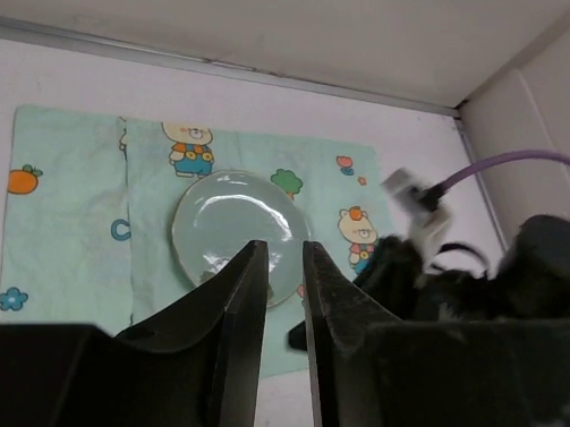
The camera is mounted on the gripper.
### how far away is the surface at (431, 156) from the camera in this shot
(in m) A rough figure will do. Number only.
0.88

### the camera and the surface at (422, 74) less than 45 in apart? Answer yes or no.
Yes.

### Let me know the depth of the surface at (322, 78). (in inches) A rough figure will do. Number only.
32

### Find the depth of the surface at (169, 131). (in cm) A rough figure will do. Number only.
63

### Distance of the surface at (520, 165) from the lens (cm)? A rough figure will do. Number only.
89

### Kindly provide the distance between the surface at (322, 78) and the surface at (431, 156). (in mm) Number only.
268

